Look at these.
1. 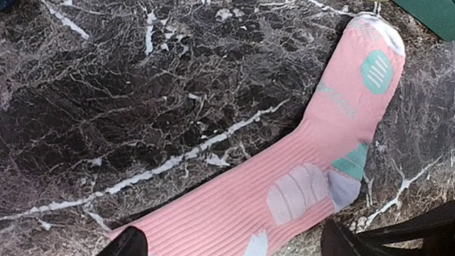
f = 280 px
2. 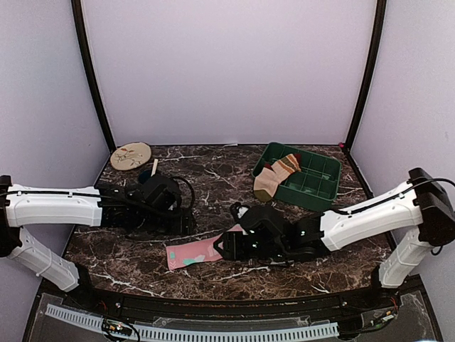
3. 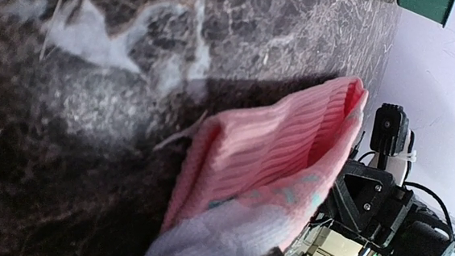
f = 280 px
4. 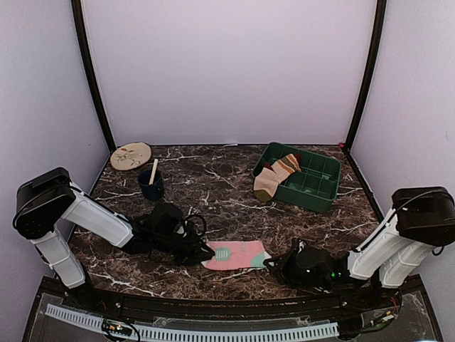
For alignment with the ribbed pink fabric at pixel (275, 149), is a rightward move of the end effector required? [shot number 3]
yes
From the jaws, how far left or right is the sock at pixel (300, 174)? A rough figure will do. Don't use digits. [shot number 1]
six centimetres to the right
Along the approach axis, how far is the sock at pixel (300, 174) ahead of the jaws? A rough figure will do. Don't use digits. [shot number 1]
twelve centimetres
